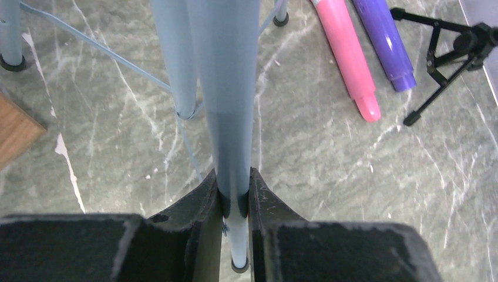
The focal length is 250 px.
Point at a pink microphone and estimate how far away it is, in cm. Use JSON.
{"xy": [339, 20], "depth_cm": 31.4}
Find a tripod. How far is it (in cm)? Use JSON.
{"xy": [476, 41], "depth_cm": 28.6}
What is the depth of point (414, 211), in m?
0.35
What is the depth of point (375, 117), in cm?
32.3
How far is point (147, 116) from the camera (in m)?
0.28
